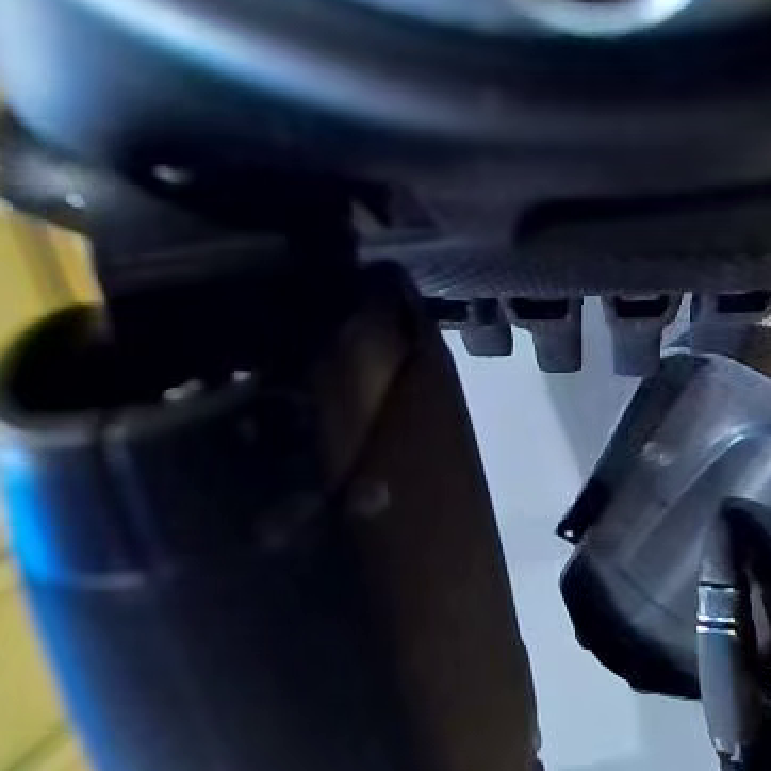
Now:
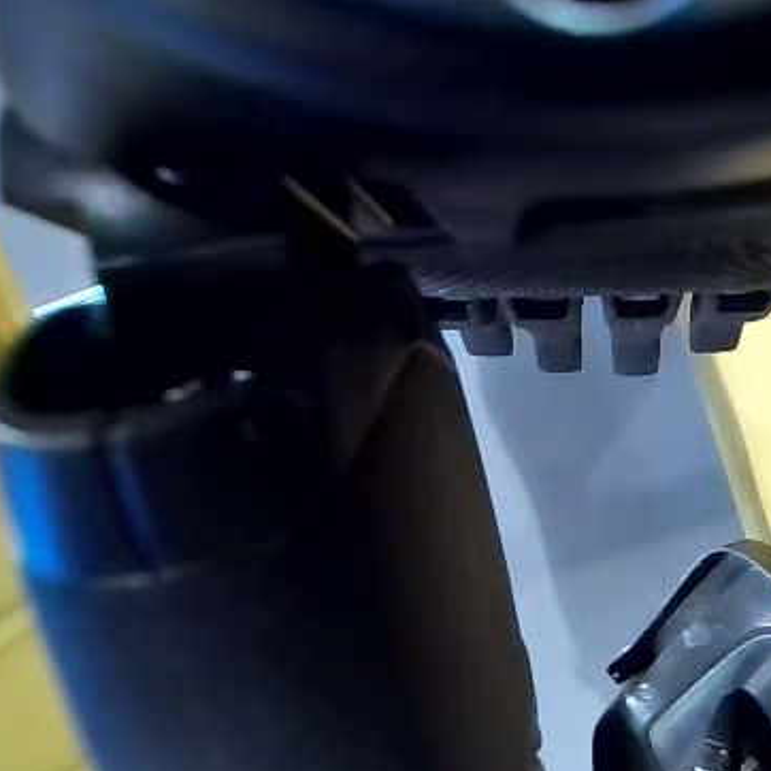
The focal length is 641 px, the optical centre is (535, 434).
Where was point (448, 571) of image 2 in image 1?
on the gripper
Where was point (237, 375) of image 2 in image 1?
on the gripper
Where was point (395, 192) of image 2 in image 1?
on the gripper
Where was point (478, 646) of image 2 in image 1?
on the gripper
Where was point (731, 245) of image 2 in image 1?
on the gripper
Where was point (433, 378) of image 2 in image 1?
on the gripper
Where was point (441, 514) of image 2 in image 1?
on the gripper
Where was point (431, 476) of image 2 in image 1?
on the gripper
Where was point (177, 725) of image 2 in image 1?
on the gripper
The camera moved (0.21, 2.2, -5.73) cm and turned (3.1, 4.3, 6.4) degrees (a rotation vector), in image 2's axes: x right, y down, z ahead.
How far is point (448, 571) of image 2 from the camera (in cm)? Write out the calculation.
In image 1: it moves with the camera, so can't triangulate
Depth by eye ≈ 6.2 cm
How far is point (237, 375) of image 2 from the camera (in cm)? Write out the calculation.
In image 1: it moves with the camera, so can't triangulate
Depth by eye ≈ 4.5 cm
